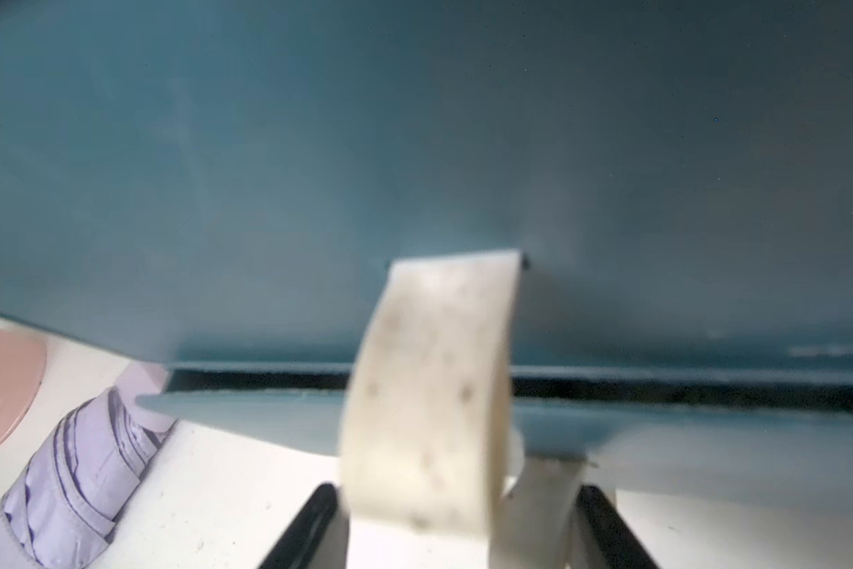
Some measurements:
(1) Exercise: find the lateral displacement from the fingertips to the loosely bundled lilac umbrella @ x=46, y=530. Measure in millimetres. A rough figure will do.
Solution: The arm's lateral step to align the jaws with the loosely bundled lilac umbrella @ x=46, y=530 is 225 millimetres left.
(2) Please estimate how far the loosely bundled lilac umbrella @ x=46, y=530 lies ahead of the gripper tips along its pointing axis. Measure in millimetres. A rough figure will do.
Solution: The remaining forward travel before the fingers are even with the loosely bundled lilac umbrella @ x=46, y=530 is 101 millimetres.
